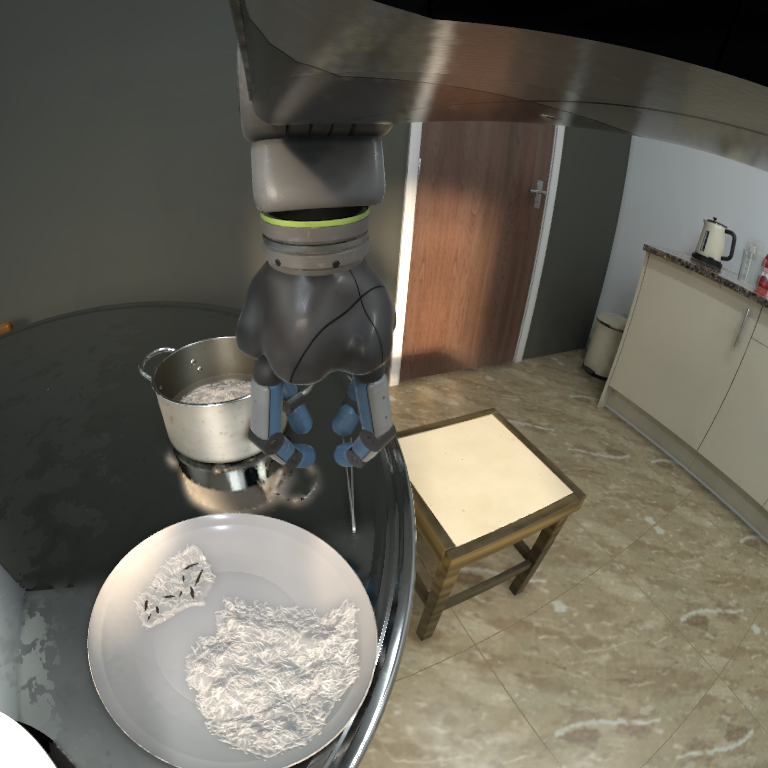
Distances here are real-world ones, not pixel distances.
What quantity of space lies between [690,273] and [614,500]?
1.030m

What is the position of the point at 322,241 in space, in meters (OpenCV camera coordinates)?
(-0.030, -0.068, 0.181)

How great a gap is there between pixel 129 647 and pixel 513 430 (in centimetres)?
96.2

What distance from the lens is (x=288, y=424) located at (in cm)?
49.5

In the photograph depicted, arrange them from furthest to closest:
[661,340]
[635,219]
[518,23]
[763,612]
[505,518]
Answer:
1. [635,219]
2. [661,340]
3. [763,612]
4. [505,518]
5. [518,23]

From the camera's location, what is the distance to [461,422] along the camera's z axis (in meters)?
1.029

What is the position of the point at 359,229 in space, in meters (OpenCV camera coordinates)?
(-0.012, -0.078, 0.190)

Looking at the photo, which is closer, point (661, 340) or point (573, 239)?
point (661, 340)

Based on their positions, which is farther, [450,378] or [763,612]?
[450,378]

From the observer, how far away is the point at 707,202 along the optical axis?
1.519 meters

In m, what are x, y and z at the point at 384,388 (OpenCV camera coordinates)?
(0.000, 0.003, 0.237)

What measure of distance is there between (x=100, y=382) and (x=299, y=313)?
54.8 centimetres

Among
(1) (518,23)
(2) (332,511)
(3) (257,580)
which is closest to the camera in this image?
(1) (518,23)

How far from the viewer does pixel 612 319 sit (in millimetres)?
2085

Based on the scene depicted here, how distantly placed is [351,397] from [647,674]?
1.228m

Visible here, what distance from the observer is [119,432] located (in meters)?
0.446

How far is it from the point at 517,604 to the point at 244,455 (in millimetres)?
990

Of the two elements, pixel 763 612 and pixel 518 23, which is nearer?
pixel 518 23

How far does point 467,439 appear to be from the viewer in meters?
0.968

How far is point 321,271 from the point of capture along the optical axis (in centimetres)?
19.4

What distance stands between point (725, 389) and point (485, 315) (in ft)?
4.175

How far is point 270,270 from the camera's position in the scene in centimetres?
20.3

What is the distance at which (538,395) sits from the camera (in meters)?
2.023
